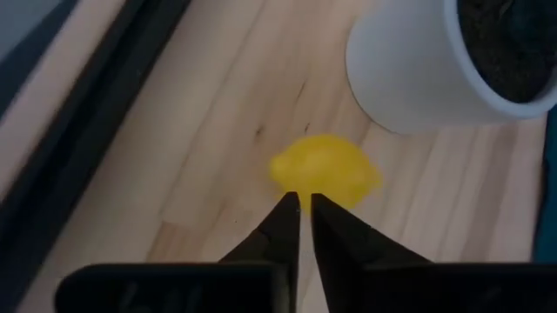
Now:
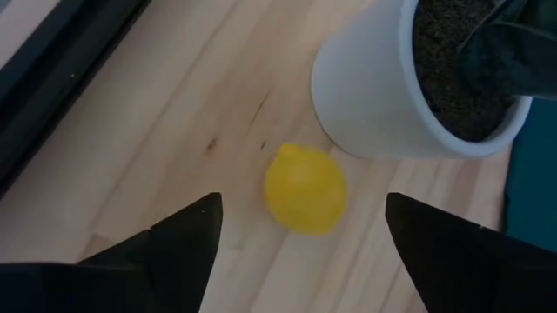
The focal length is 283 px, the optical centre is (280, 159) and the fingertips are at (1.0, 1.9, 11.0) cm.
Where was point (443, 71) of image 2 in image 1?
[487, 36]
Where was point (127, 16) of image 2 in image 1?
[176, 15]
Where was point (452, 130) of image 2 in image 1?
[498, 92]
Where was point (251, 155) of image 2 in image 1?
[296, 137]
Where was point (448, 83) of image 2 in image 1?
[492, 47]
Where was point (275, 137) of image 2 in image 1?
[317, 120]
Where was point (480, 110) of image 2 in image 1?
[525, 72]
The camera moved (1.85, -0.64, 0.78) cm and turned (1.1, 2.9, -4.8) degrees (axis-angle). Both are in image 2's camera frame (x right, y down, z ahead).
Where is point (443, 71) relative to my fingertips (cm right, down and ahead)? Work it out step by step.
Match in image 1: (487, 36)
Lens distortion: small
With the camera's turn undone = (487, 36) rotated by (-1.1, -2.9, 4.8) degrees = (473, 63)
Disparity in x = 473 - 443 = 30 px
Pixels from centre = 473 - 280 = 193 px
Depth = (focal length · move right - pixels from centre · move ahead) / disparity = (283 · 1.85 - 193 · 0.78) / 30 = (523.55 - 150.54) / 30 = 373.01 / 30 = 12.4 cm
Right of the camera = (x - centre x) · depth / focal length = (443 - 280) · 12.4 / 283 = 7.1 cm
Down from the camera = (y - centre y) · depth / focal length = (71 - 159) · 12.4 / 283 = -3.9 cm
From the fingertips = (right, down, depth) - fingertips = (7.1, -3.9, 12.4) - (1.0, 1.9, 11.0) = (6.1, -5.8, 1.4) cm
Would the fingertips close on that exact spot? no
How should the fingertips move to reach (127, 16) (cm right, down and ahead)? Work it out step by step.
Match in image 1: (176, 15)
Lens distortion: small
With the camera's turn undone = (176, 15) rotated by (-1.1, -2.9, 4.8) degrees = (173, 10)
Disparity in x = 173 - 127 = 46 px
Pixels from centre = 173 - 280 = -107 px
Depth = (focal length · move right - pixels from centre · move ahead) / disparity = (283 · 1.85 - (-107) · 0.78) / 46 = (523.55 - (-83.46)) / 46 = 607.01 / 46 = 13.2 cm
Right of the camera = (x - centre x) · depth / focal length = (127 - 280) · 13.2 / 283 = -7.1 cm
Down from the camera = (y - centre y) · depth / focal length = (16 - 159) · 13.2 / 283 = -6.7 cm
From the fingertips = (right, down, depth) - fingertips = (-7.1, -6.7, 13.2) - (1.0, 1.9, 11.0) = (-8.1, -8.6, 2.2) cm
Would the fingertips close on that exact spot? no
